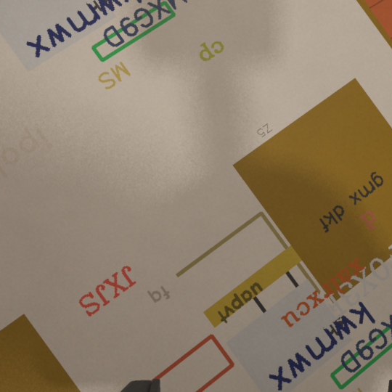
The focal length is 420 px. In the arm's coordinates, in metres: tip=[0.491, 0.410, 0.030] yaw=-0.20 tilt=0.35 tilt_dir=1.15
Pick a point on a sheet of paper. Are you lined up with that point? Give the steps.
Sheet of paper: at (226, 205)
Where the gripper would land: (257, 354)
Gap right in the picture ≈ -0.013 m
Gap up in the picture ≈ 0.053 m
Picture right, in the arm's axes = (cos(yaw), sin(yaw)) = (cos(-0.20), sin(-0.20)) = (0.980, -0.199)
Picture up, in the arm's axes = (-sin(yaw), cos(yaw)) = (0.199, 0.980)
Move = gap right × picture right + gap up × picture up = -0.013 × (0.980, -0.199) + 0.053 × (0.199, 0.980) = (-0.002, 0.055) m
New position = tip + move = (0.491, 0.410) + (-0.002, 0.055) = (0.489, 0.465) m
Distance to move = √((-0.002)² + 0.055²) = 0.055 m
Lined up (within 0.02 m)? 0.055 ≥ 0.02, so no
